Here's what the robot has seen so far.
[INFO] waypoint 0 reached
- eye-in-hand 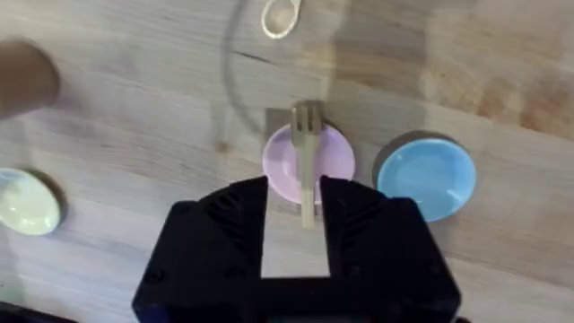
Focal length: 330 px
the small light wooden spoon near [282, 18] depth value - 242mm
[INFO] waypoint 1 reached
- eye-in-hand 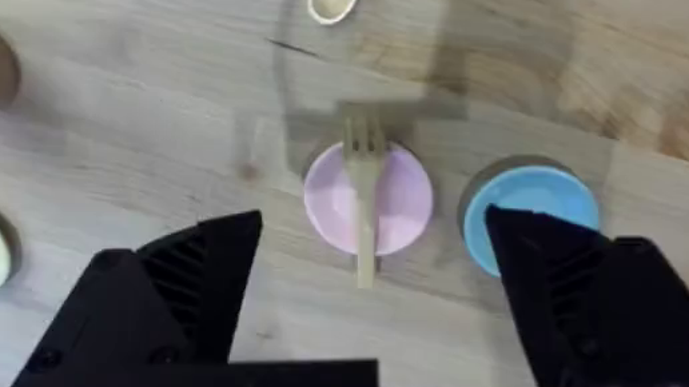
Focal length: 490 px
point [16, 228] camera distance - 360mm
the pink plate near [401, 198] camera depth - 297mm
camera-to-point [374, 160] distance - 281mm
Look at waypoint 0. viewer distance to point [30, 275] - 397mm
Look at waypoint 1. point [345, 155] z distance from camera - 285mm
